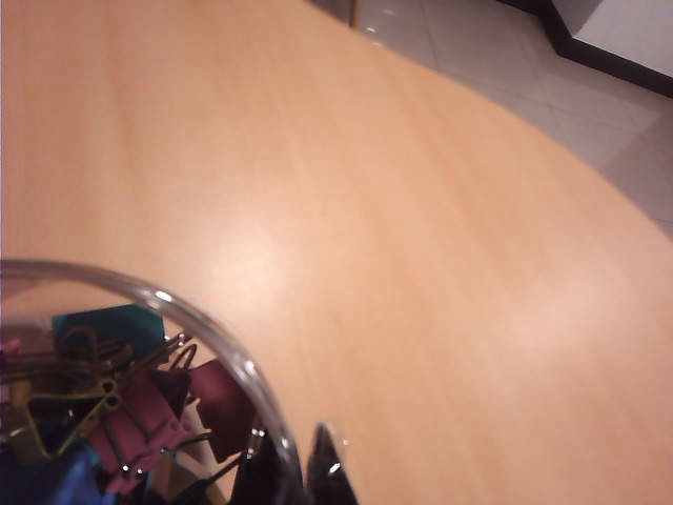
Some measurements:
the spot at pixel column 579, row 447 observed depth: 0.305 meters
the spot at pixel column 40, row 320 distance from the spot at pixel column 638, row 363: 0.403 meters
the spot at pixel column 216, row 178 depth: 0.323 meters
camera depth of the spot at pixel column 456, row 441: 0.277 meters
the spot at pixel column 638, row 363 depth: 0.371 meters
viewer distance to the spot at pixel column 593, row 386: 0.340 meters
